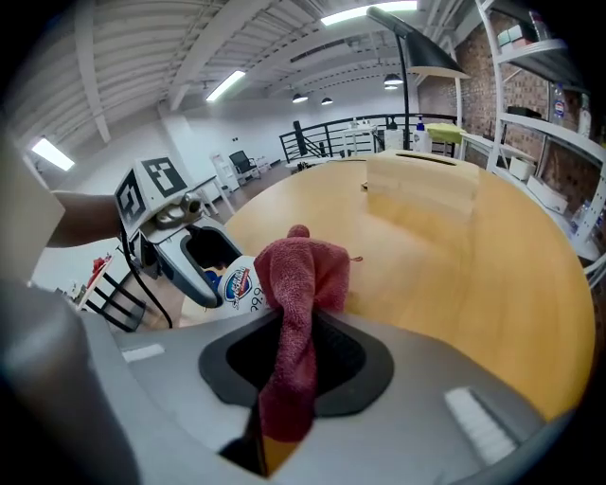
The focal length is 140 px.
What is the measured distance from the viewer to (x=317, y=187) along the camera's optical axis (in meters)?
0.431

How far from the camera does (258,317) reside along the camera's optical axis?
0.082 meters

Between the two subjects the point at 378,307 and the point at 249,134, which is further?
the point at 249,134

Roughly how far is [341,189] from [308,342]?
0.366 metres

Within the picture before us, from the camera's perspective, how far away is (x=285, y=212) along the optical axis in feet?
1.187

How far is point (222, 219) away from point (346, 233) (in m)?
2.742

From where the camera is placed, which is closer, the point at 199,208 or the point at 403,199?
the point at 199,208

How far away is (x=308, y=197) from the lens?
390mm

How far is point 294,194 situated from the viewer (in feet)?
1.419

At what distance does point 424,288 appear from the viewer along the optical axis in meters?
0.134

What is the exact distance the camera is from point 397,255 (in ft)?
0.590

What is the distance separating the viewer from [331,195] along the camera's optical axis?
361mm

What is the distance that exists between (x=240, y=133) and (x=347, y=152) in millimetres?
3254

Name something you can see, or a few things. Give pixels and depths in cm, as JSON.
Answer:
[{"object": "red cloth", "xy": [300, 274], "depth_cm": 10.3}]

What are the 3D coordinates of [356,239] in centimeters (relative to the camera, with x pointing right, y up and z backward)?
(9.1, -0.1, -22.6)

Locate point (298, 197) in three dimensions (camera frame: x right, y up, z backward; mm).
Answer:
(-7, 119, -408)

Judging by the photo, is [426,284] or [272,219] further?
[272,219]

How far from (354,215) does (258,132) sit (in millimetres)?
5174
